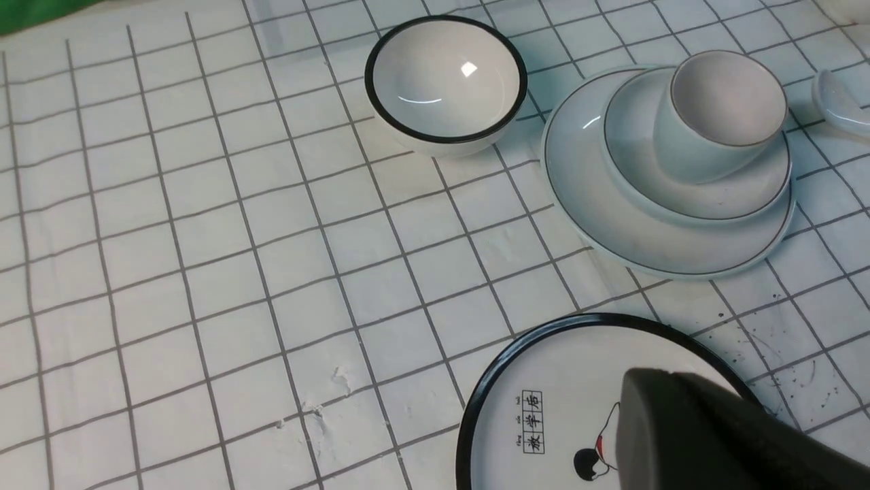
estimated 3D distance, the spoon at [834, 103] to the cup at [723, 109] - 0.15 m.
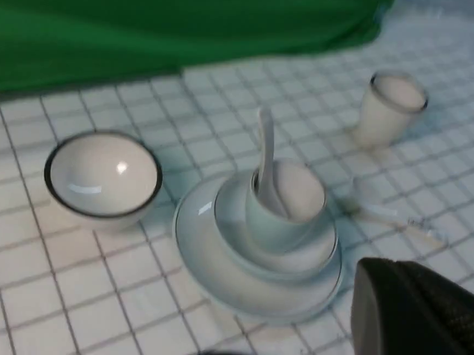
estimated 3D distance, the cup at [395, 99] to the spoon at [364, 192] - 0.15 m.
